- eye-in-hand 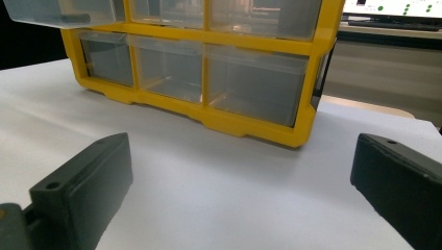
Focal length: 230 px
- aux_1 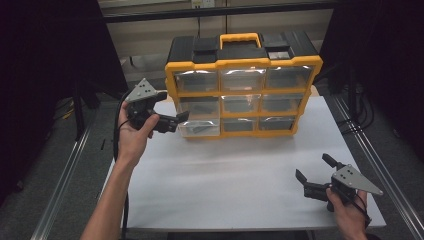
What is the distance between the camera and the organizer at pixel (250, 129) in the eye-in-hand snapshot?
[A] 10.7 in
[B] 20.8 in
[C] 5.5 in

A

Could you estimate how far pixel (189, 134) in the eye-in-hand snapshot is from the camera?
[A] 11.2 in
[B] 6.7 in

A

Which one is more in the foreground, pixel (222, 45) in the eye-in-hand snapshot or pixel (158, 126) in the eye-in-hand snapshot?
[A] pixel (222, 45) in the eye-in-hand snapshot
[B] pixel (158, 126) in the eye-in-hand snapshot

A

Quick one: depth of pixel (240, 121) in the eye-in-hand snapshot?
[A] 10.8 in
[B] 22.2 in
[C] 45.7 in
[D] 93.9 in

A

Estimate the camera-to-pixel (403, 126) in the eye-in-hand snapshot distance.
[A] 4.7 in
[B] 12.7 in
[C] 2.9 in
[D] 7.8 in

B

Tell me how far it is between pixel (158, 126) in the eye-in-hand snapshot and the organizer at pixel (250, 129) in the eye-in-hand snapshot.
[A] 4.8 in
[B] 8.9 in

A

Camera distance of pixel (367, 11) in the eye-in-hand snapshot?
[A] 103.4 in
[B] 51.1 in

B

